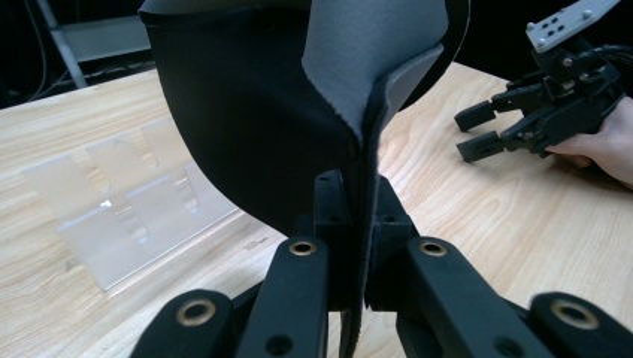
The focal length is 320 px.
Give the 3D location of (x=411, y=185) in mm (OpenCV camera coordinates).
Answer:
(90, 5, 310)

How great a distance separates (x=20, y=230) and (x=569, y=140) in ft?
1.530

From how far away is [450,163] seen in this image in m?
0.339

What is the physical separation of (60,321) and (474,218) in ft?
1.035

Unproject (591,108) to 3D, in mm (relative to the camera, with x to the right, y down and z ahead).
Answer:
(231, -61, 269)

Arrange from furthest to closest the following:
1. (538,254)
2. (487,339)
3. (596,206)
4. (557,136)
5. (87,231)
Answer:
(596,206)
(557,136)
(538,254)
(87,231)
(487,339)

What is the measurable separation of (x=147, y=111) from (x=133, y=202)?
0.746 ft

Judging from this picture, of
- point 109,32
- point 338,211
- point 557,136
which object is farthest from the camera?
point 109,32

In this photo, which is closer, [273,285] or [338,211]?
[273,285]

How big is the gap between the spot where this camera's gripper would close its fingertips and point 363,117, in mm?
45

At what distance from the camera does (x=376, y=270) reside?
0.079 m

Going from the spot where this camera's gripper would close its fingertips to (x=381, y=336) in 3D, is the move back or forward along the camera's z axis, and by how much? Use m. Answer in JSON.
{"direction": "forward", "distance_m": 0.093}

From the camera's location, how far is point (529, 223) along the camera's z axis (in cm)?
28.2

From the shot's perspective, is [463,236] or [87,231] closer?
[87,231]

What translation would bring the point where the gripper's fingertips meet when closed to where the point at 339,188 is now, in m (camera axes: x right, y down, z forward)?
(-0.003, -0.003, -0.013)

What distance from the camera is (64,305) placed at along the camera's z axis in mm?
208

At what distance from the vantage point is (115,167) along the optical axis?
0.801 feet

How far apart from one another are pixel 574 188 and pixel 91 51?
1739 millimetres

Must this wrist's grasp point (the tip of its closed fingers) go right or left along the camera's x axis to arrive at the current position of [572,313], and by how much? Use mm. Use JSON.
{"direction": "right", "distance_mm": 35}

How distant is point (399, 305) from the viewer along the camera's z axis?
8.0 cm

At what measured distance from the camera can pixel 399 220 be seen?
0.079 m

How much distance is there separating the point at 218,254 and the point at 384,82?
0.684 feet

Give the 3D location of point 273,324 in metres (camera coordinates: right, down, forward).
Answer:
(-0.007, 0.023, 0.052)

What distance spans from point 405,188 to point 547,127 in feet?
0.428

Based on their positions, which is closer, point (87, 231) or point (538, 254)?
point (87, 231)

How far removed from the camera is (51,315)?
0.203 m

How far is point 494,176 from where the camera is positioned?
0.326 metres
